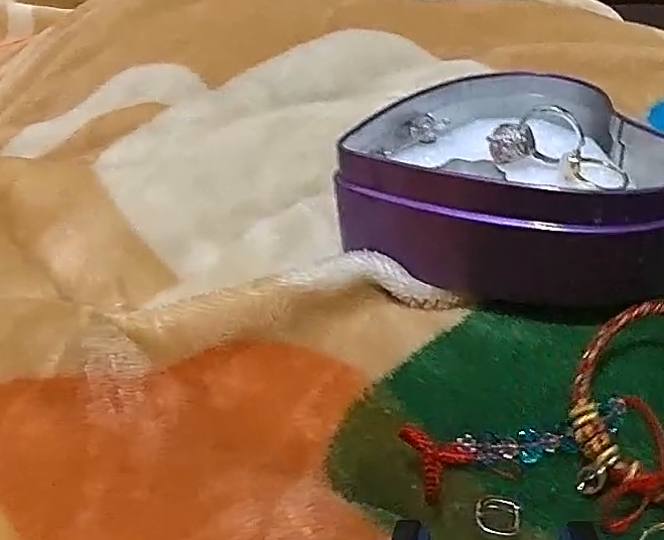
Along the optical axis, what's the offset from the surface at (101, 399) to the surface at (289, 101) in millimeters? Tell me briefly.
It's 118 mm deeper.
Along the optical axis, what's the offset from the surface at (186, 370) to the surface at (174, 52) in millimeters? Tell me briefly.
It's 114 mm deeper.
Along the optical axis, what's the offset from the surface at (518, 380) to the surface at (365, 131) in millimeters? Tell me briefly.
It's 37 mm deeper.
Estimate, in the real 3D scene, the distance from the surface at (186, 370) to the surface at (502, 291). In millimeters, please. Tell me briefly.
Roughly 83 mm in a straight line.
Give the depth of the surface at (502, 291) relative to the camera. In millimeters, please. Tell me briefly.
It's roughly 156 mm from the lens.
Find the distance between the surface at (101, 399) and the surface at (289, 101). In millimeters, please. Tell me briefly.
~158 mm
Estimate, in the real 3D scene, the distance from the surface at (174, 52) to the surface at (365, 131). In millimeters, please. Tell me briefly.
I get 136 mm.
